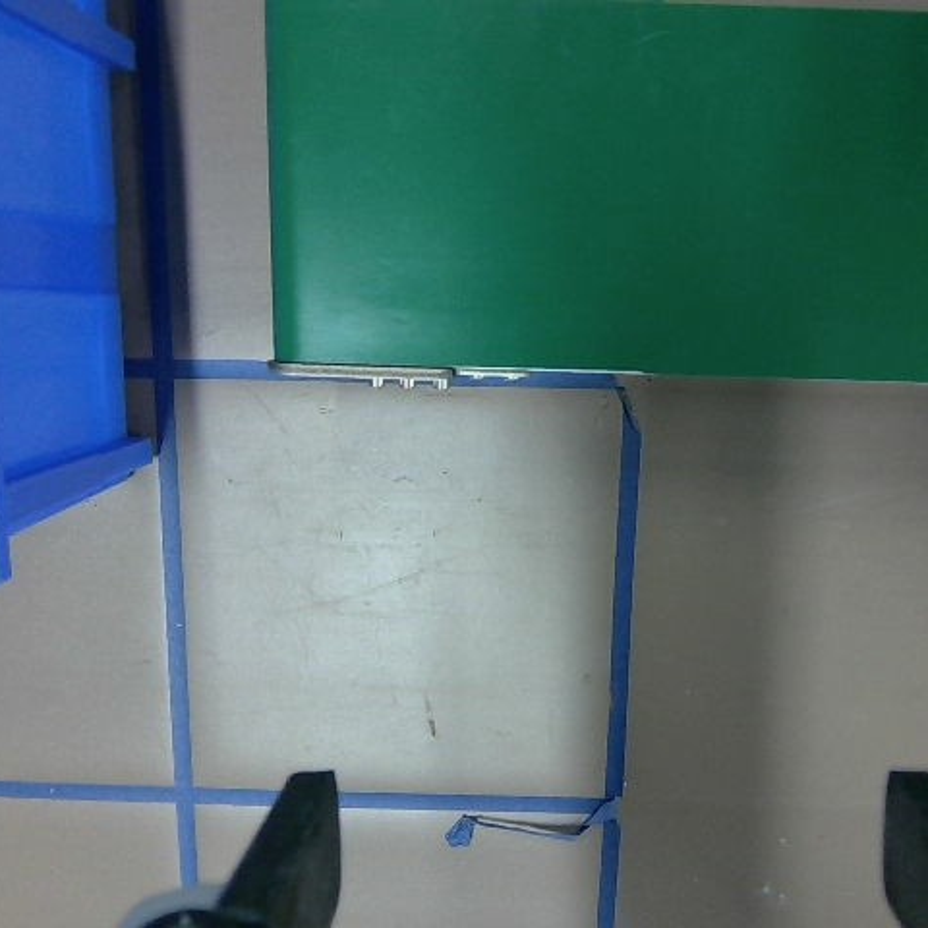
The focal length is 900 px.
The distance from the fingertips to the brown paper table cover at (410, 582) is 330 mm.
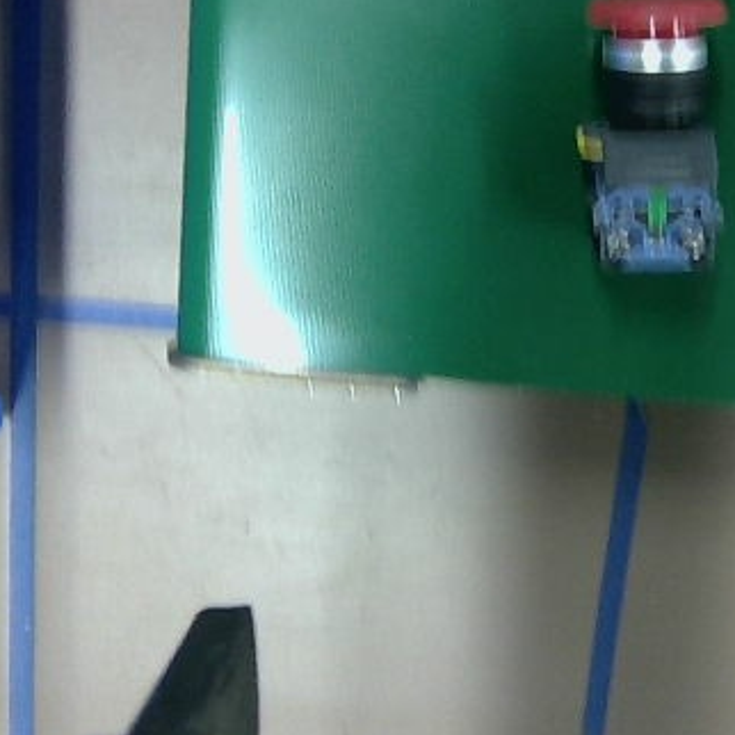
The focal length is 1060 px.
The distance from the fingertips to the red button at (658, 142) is 182 mm.
